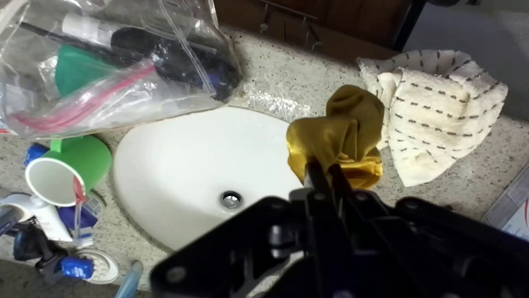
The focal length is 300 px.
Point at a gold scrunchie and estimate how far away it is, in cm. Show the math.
Position in the image: (314, 134)
Edge pixels: (286, 135), (380, 137)
Span in pixels = √((380 − 286)² + (137 − 135)²) = 94 px
Physical span ≈ 5.1 cm
Depth = focal length × physical span / span in pixels = 300 × 5.1 / 94 = 16.3 cm
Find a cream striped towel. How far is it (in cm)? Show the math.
Position in the image: (438, 116)
Edge pixels: (425, 49), (454, 162)
Span in pixels = √((454 − 425)² + (162 − 49)²) = 117 px
Physical span ≈ 16.0 cm
Depth = focal length × physical span / span in pixels = 300 × 16.0 / 117 = 41.0 cm
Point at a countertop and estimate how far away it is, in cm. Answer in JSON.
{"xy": [284, 74], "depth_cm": 40.7}
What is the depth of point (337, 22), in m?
1.12
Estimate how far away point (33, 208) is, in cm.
50.4
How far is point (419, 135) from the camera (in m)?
0.39
